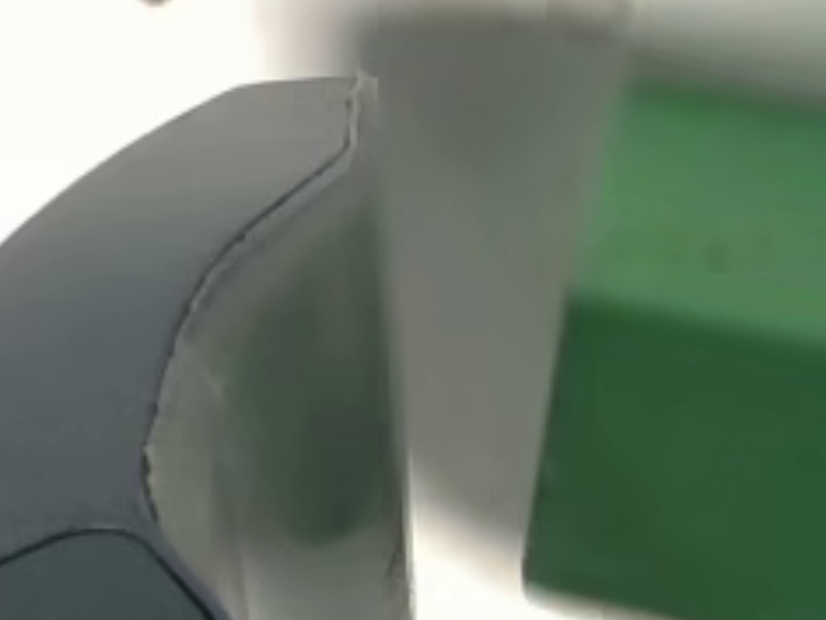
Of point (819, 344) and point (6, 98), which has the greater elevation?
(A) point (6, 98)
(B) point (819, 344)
B

